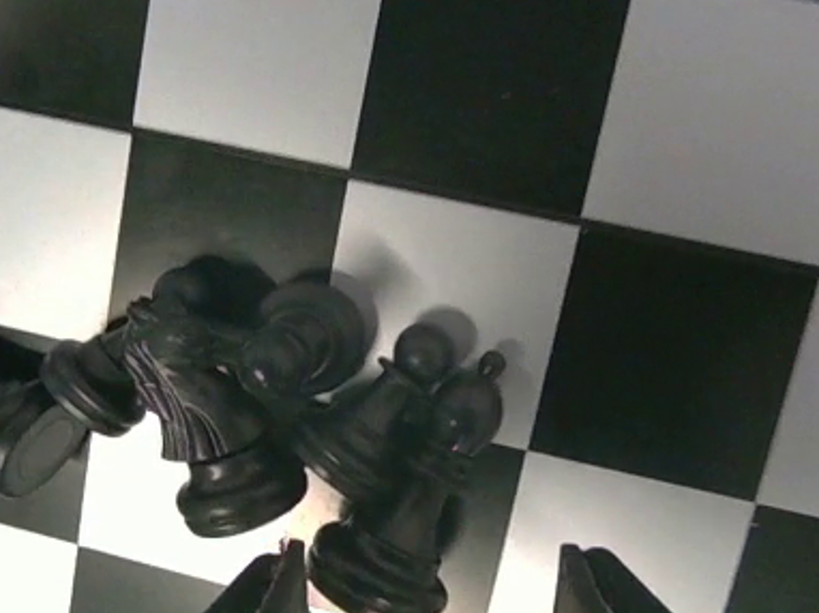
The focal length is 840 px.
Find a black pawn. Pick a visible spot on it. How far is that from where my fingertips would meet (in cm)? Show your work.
Where the fingertips would meet: at (431, 592), depth ≈ 9.6 cm
Black pawn: at (346, 438), depth ≈ 10.6 cm
Forward = object depth - fingertip depth = 10.6 - 9.6 = 1.0 cm
Right of the fingertips ≈ -1.0 cm
Down from the fingertips ≈ -1.6 cm
Straight-line distance = √(forward² + right² + down²) = √(1.0² + (-1.0)² + (-1.6)²) = 2.1 cm
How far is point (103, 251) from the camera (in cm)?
12.0
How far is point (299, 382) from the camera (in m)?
0.099
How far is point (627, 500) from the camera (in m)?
0.115
